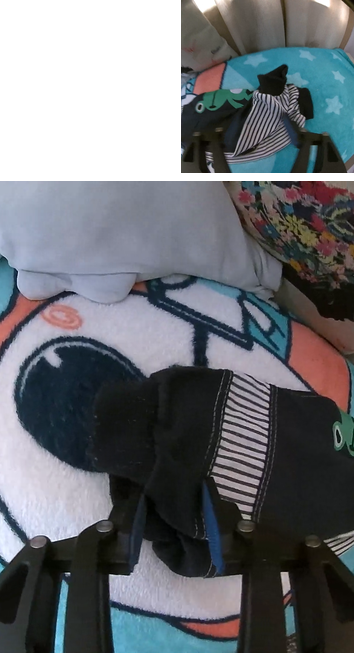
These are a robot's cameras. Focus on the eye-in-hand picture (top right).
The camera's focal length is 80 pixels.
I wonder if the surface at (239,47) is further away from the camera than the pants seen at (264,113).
Yep.
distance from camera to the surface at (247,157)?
0.080m.
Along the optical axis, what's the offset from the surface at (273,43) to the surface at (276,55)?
-0.034m.
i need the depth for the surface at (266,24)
0.158m.
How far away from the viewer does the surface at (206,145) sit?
0.040m.
